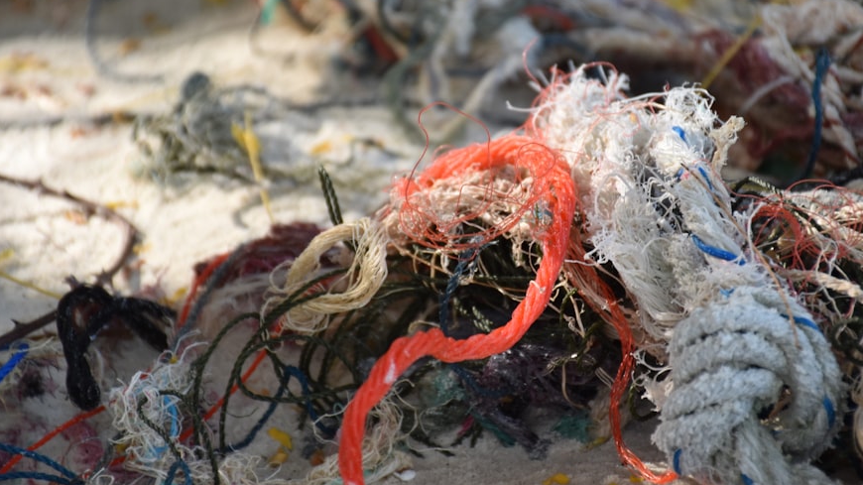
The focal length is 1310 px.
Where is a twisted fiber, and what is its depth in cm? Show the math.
Position in the image: (627, 344)
Edges: (577, 229), (649, 481)
Size in the image = √((649 − 577)² + (481 − 229)²) = 262 px
True size ≈ 12.8 cm
Depth = focal length × true size / size in the image = 1310 × 12.8 / 262 = 64.0 cm
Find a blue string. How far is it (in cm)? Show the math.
Position in the image: (818, 108)
Edges: (809, 175), (823, 46)
Size in the image = √((823 − 809)² + (175 − 46)²) = 130 px
True size ≈ 7.5 cm
Depth = focal length × true size / size in the image = 1310 × 7.5 / 130 = 75.6 cm
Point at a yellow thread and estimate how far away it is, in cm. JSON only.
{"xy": [744, 37], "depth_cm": 83.6}
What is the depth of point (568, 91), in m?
0.696
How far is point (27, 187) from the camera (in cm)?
84.2
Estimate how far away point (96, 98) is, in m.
0.951
